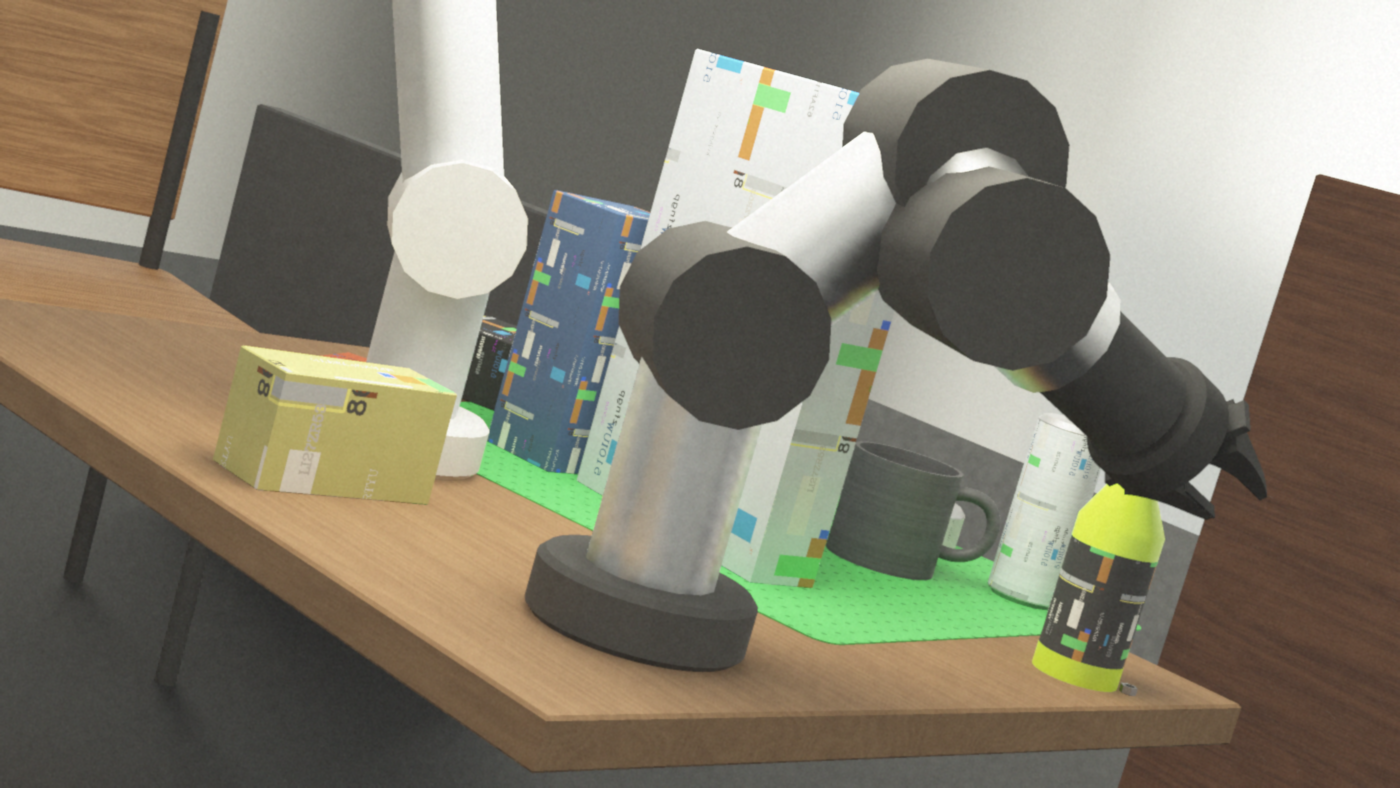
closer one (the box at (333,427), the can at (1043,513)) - The box.
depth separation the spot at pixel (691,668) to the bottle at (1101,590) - 0.20 metres.
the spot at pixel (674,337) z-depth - 1.09 metres.
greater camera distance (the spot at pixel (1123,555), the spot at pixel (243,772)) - The spot at pixel (243,772).
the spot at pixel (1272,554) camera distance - 3.19 metres.
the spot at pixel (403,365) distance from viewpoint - 1.39 metres.
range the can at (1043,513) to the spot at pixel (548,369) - 0.37 metres.
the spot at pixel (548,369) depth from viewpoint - 1.52 metres.
